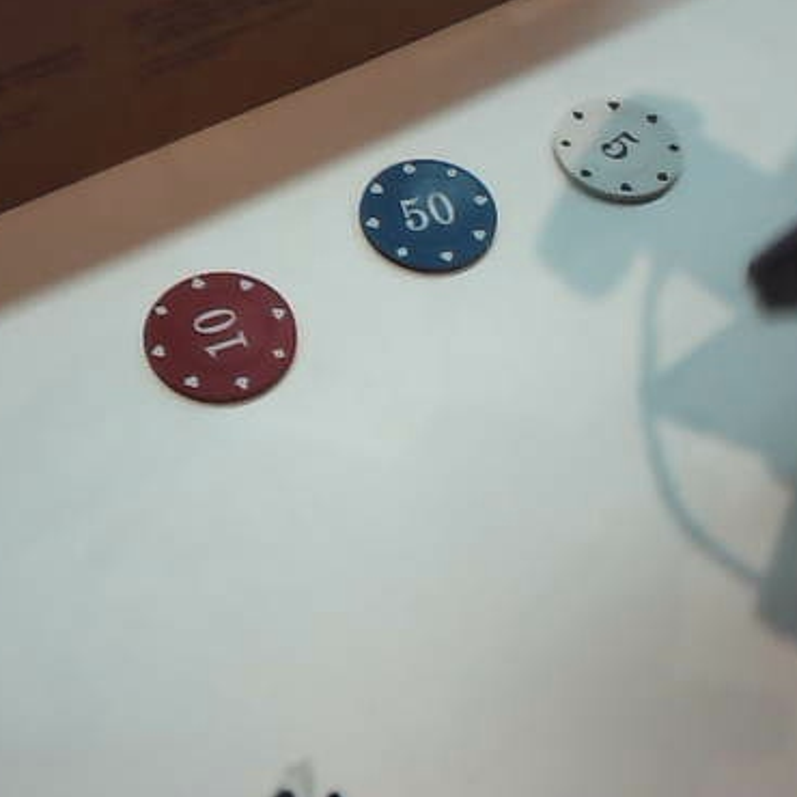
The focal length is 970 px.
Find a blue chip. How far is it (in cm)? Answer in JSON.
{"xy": [427, 214], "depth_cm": 27.4}
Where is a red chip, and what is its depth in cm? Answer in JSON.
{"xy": [220, 330], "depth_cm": 25.1}
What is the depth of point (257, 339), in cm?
25.1
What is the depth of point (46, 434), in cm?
23.7
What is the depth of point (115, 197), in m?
0.271
